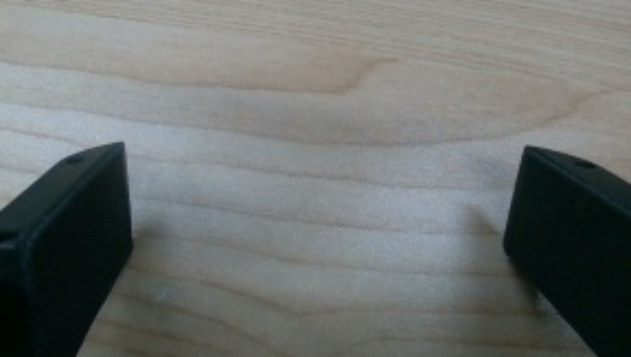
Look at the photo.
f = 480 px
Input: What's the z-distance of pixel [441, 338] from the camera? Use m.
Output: 0.100
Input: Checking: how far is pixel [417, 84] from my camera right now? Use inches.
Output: 4.9
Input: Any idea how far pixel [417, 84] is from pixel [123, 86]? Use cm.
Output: 7.5
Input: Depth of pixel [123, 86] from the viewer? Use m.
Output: 0.116
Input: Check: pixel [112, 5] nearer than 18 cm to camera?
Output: yep
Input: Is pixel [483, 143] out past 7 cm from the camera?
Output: yep
